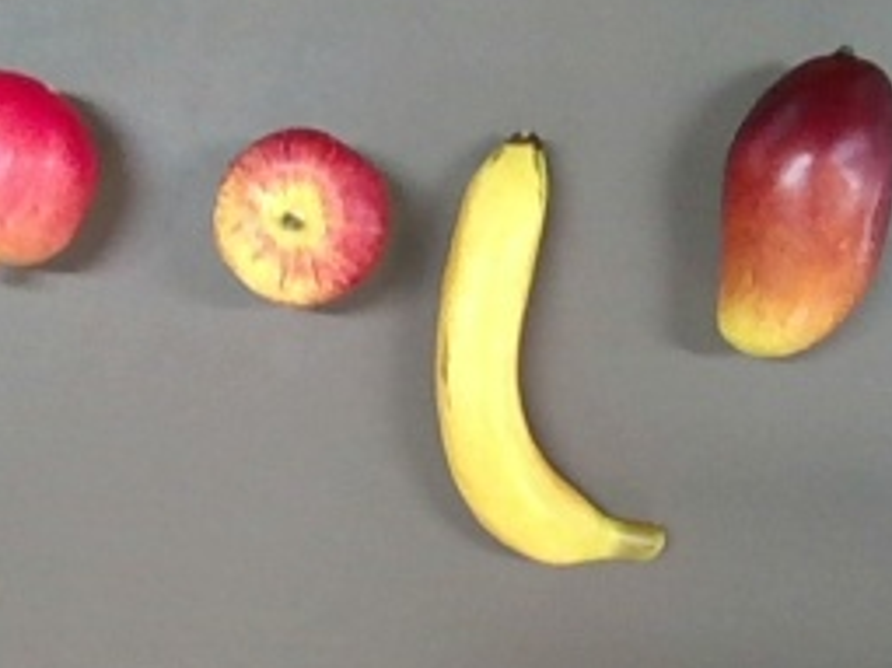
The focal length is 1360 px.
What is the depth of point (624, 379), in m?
0.607
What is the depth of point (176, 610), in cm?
64.8
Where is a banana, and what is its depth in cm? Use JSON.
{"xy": [498, 365], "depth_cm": 57.5}
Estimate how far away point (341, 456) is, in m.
0.626
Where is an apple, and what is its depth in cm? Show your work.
Location: (306, 215)
Opposite edges: (215, 218), (390, 218)
Size in the image = 390 - 215 = 175 px
Real size: about 7.1 cm
Distance = focal length * real size / size in the image = 1360 * 7.1 / 175 = 55.2 cm
